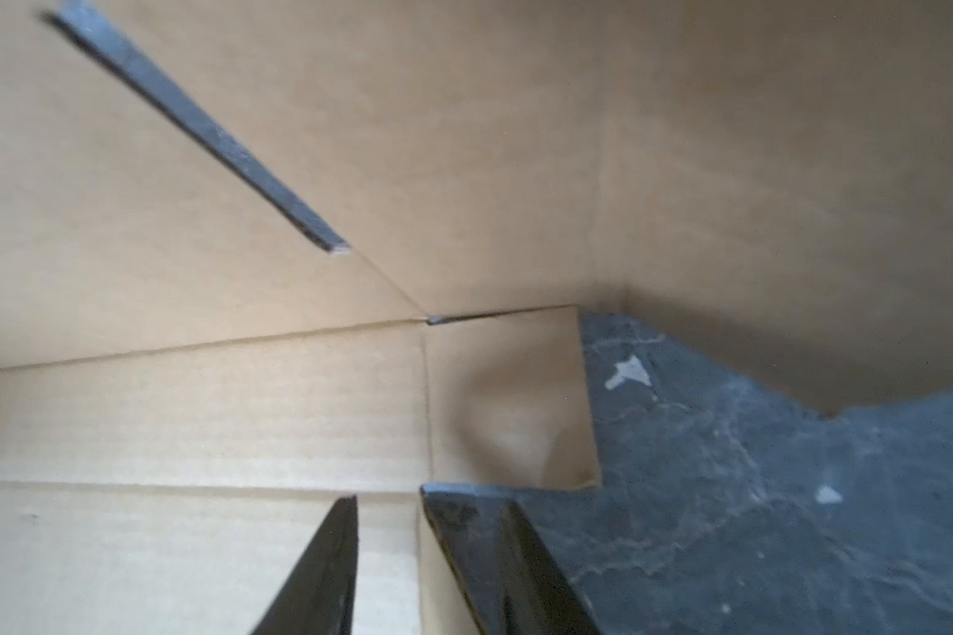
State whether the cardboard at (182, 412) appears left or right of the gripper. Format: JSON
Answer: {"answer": "left"}
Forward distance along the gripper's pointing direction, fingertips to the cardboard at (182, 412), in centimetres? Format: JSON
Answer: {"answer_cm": 5.4}
